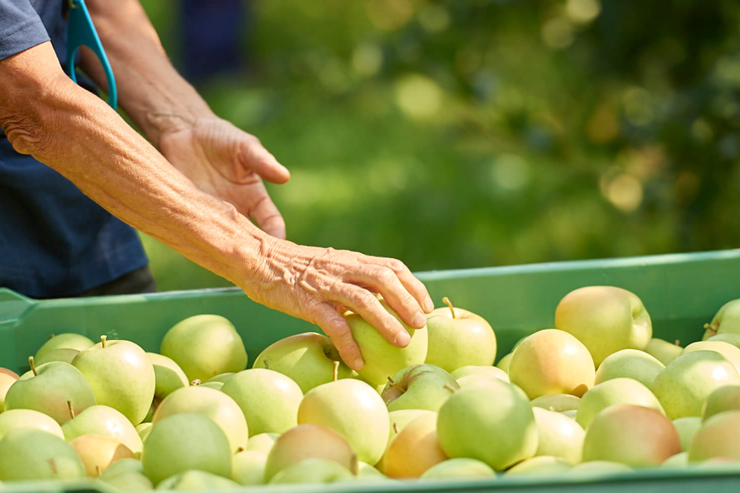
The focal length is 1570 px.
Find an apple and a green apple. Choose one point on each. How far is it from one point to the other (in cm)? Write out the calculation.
Apple: pixel (604, 319), depth: about 122.6 cm
Green apple: pixel (304, 360), depth: about 119.6 cm
Offset across the image: about 23.4 cm
Depth offset = 122.6 - 119.6 = 3.0 cm
Distance = sqrt(offset across the image^2 + depth offset^2) = sqrt(23.4^2 + 3.0^2) = 23.6 cm
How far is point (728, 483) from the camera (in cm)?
84.5
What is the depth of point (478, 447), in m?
1.01
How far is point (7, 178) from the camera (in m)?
1.25
